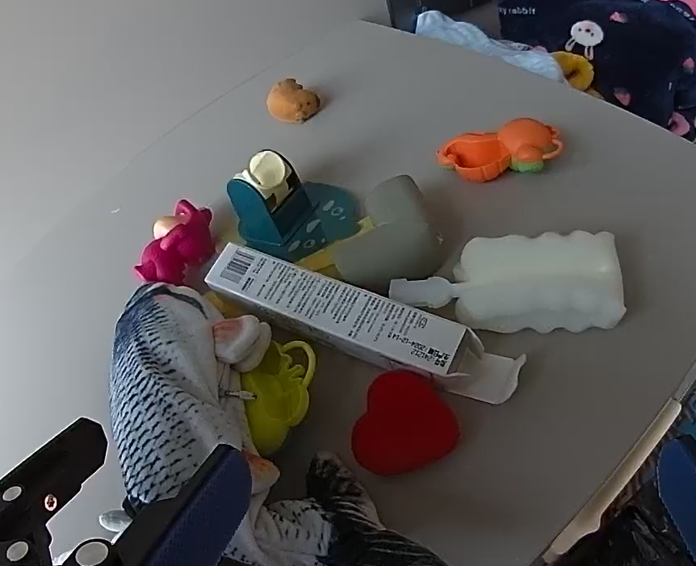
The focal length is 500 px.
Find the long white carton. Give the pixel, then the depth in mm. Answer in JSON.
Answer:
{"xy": [339, 313], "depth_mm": 235}

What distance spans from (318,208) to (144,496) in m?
0.21

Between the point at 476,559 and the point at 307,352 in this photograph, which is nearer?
the point at 476,559

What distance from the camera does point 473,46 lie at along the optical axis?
539 millimetres

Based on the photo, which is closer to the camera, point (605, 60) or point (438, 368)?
point (438, 368)

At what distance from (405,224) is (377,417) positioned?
4.06 inches

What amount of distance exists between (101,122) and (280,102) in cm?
19.7

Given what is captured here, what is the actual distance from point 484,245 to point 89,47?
1.358 feet

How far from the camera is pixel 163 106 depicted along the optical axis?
18.53 inches

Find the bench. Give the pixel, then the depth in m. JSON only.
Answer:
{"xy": [614, 215], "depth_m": 0.261}

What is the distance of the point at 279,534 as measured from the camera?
6.67 inches

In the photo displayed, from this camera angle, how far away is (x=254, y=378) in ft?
0.74

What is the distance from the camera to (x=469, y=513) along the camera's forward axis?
0.631ft

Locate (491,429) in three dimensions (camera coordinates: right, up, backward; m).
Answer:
(0.064, -0.067, -0.212)

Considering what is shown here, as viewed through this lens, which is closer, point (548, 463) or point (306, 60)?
point (548, 463)

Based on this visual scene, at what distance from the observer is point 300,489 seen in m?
0.22

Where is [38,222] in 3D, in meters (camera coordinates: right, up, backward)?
(-0.330, 0.065, -0.445)

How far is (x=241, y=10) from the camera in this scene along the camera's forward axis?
458 millimetres

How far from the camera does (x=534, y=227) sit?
273 millimetres
